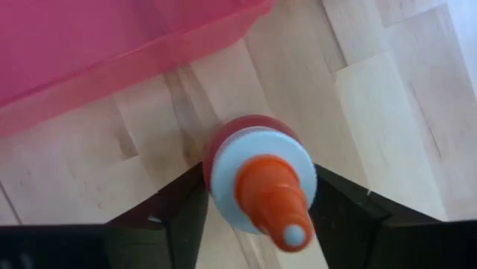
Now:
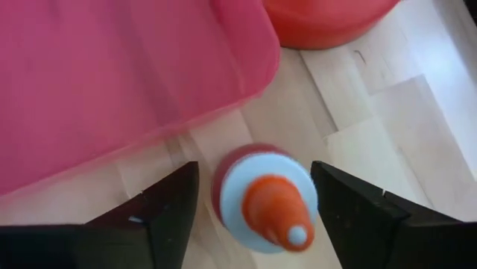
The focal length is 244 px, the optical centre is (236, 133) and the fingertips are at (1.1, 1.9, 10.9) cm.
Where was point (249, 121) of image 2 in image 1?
[255, 61]
